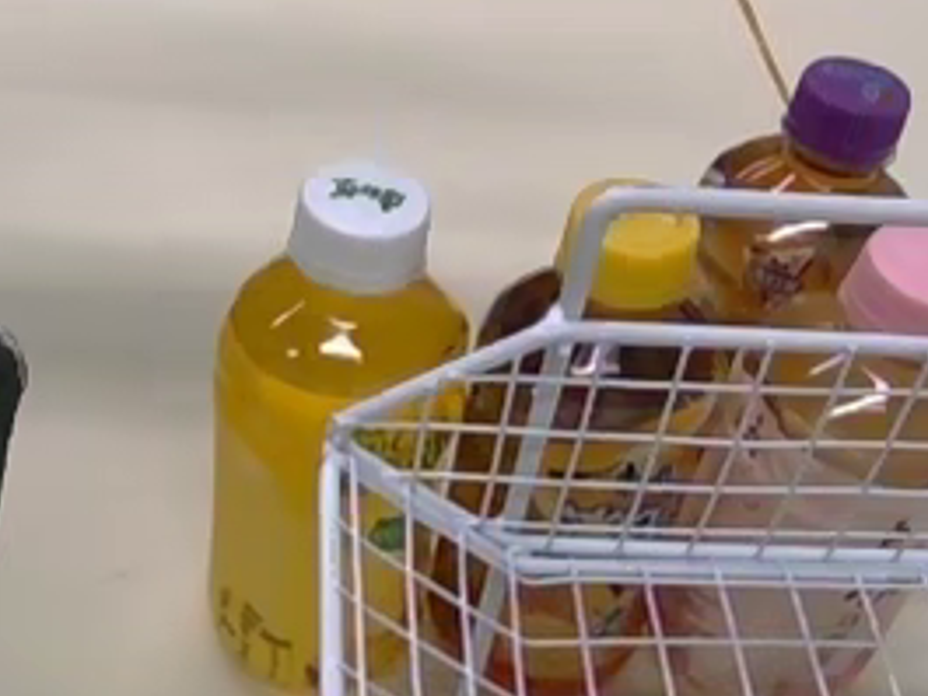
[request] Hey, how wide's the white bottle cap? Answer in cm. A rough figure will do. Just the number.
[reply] 3
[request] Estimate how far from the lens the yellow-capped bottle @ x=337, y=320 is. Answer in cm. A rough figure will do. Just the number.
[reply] 30
